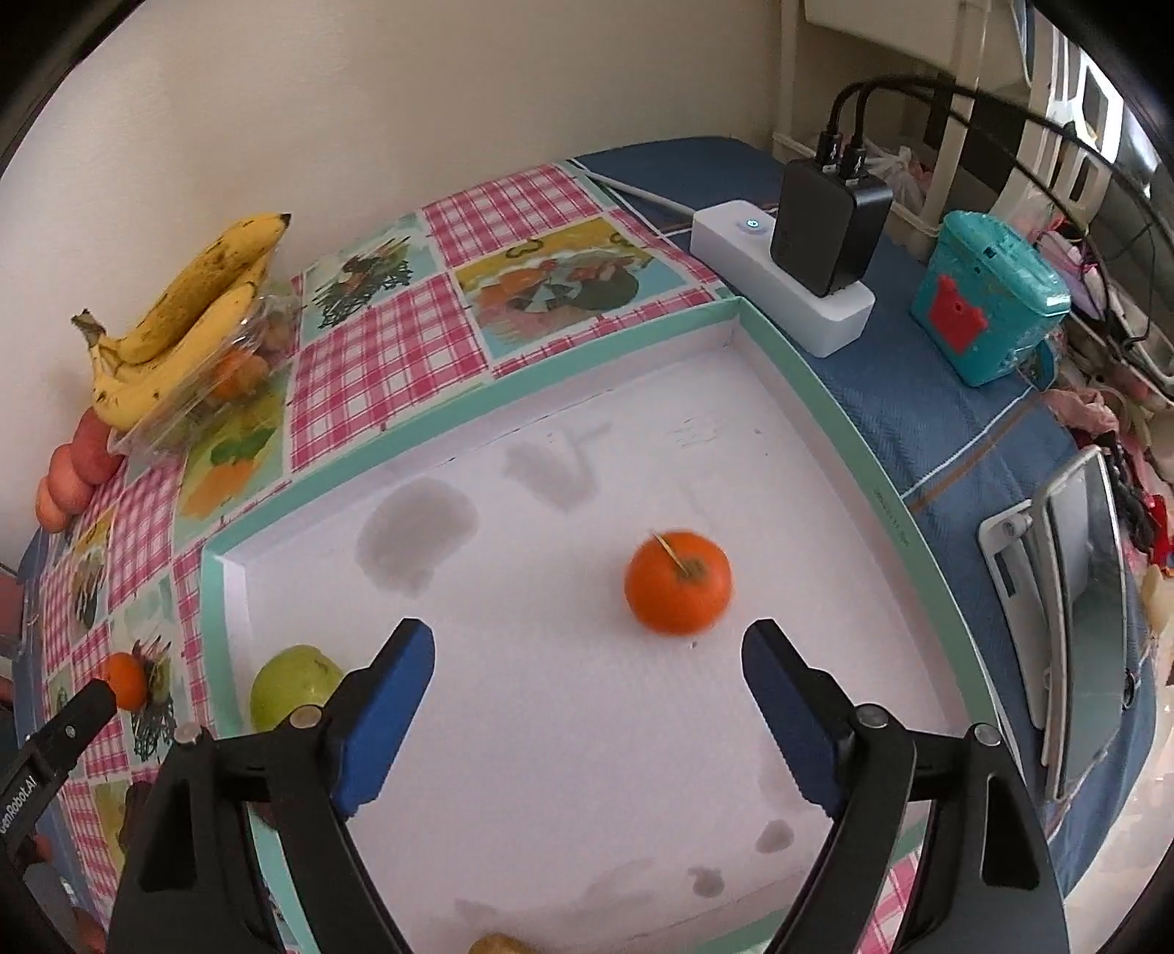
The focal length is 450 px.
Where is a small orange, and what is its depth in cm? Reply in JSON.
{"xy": [679, 584], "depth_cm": 13.4}
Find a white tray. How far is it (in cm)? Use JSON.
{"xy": [588, 787], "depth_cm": 13.8}
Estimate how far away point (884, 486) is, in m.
0.142
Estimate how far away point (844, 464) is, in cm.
16.0
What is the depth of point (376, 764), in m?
0.070
